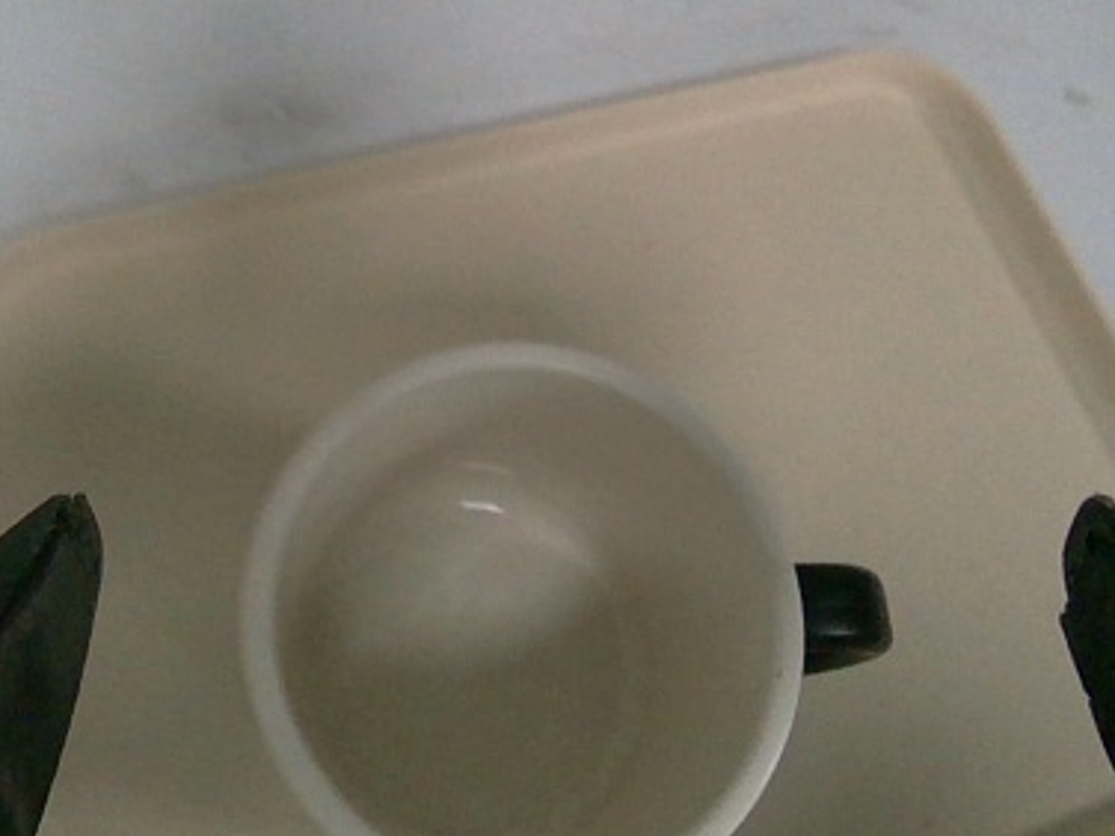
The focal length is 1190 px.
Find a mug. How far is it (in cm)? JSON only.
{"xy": [532, 624], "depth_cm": 27.3}
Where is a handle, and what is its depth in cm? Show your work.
Pixel: (843, 597)
Endpoints: (840, 563), (849, 664)
Size in the image = sqrt((849 - 840)**2 + (664 - 563)**2) = 101 px
True size ~ 1.8 cm
Distance = focal length * true size / size in the image = 1190 * 1.8 / 101 = 21.2 cm
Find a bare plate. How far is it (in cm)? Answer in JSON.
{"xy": [816, 247], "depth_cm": 33.3}
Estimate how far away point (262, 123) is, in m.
0.330
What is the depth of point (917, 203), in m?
0.345
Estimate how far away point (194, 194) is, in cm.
30.7
